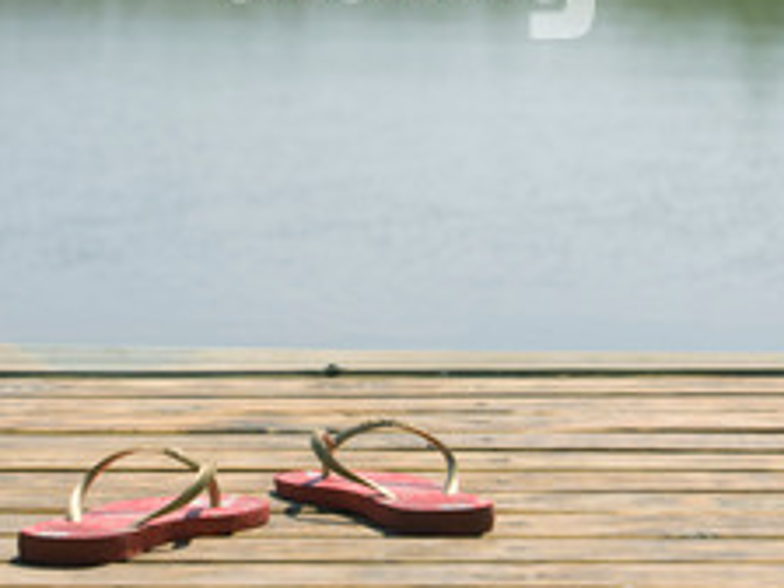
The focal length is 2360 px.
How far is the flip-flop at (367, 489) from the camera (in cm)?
290.8
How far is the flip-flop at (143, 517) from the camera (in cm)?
278.3
